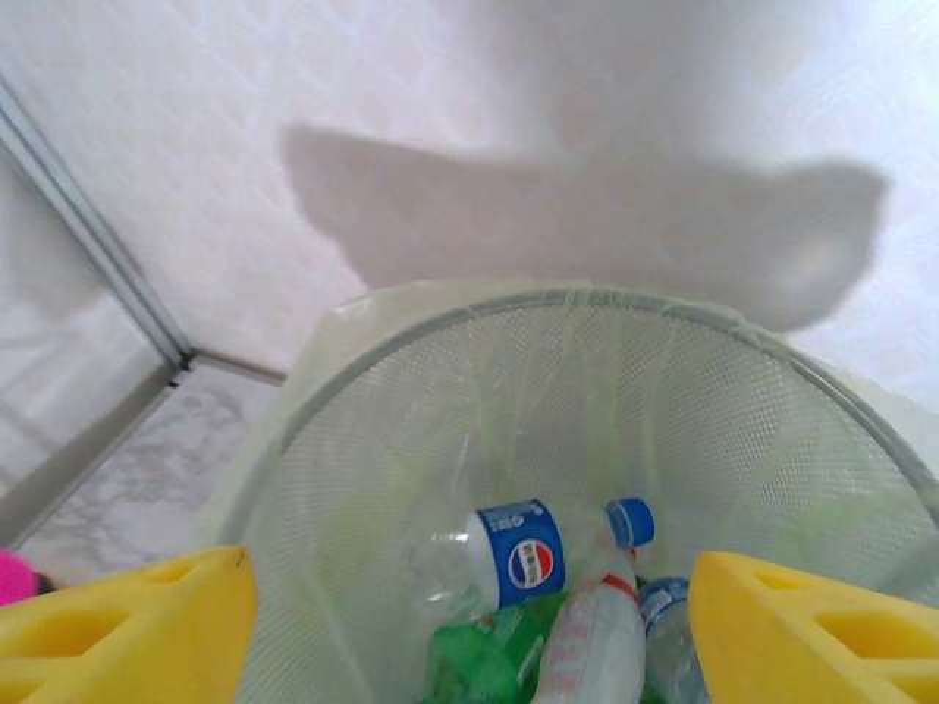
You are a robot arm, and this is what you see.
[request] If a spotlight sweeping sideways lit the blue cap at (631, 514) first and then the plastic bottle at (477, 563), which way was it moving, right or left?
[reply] left
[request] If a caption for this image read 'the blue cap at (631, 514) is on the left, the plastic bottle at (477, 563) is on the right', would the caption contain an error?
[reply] yes
